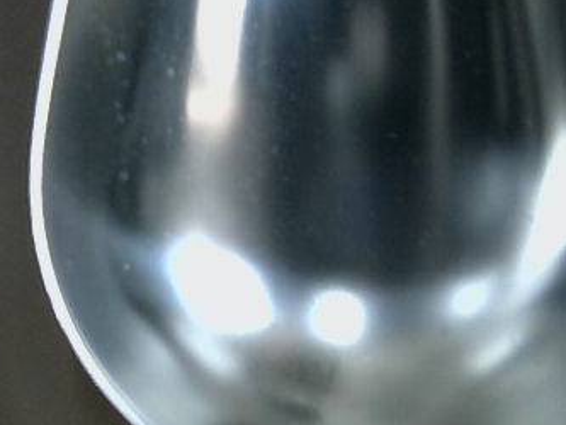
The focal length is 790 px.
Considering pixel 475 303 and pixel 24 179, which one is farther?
pixel 24 179

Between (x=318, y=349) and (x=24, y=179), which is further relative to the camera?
(x=24, y=179)

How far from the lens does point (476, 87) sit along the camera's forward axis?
5.18 inches

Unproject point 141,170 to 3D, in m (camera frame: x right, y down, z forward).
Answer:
(-0.023, -0.007, 0.126)

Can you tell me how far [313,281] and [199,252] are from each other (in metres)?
0.019

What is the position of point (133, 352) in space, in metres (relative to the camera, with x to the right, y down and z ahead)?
(-0.023, 0.022, 0.121)

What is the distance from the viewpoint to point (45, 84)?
12.1 cm

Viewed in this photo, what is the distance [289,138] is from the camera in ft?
0.429

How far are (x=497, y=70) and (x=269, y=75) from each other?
1.43 inches

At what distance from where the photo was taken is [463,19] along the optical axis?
5.16 inches

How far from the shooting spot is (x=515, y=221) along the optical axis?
0.132 m

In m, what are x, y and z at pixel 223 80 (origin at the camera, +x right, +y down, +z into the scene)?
(-0.010, -0.021, 0.129)

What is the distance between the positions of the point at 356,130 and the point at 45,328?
0.242 feet

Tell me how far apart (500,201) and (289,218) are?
34mm

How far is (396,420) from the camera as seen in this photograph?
0.124 metres

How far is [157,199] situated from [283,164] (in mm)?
21

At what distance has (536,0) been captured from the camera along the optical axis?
0.431ft

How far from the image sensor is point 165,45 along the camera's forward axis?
0.414ft

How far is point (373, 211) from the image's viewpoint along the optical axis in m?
0.131

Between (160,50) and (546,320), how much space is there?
0.076 m
